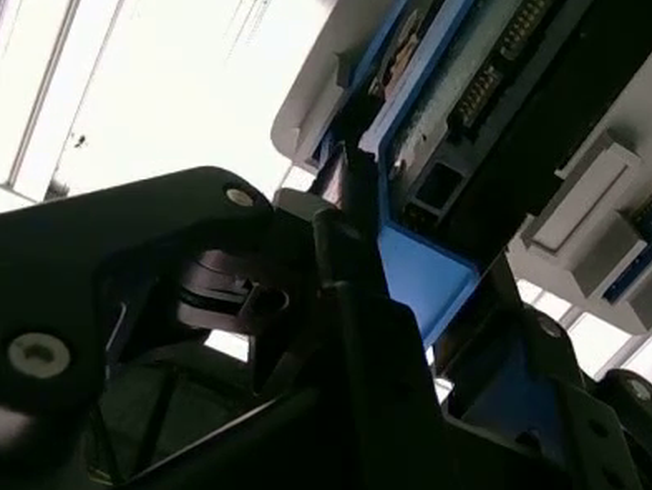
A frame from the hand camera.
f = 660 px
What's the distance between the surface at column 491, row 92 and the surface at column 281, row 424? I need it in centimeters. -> They're about 6.8 centimeters apart.
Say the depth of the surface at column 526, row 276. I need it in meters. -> Its depth is about 0.298 meters.
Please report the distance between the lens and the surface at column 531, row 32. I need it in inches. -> Close to 4.2 inches.
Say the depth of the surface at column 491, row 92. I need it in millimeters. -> Approximately 113 millimeters.
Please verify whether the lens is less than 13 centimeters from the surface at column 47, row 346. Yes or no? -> yes
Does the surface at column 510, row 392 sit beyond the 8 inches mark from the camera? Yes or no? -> no
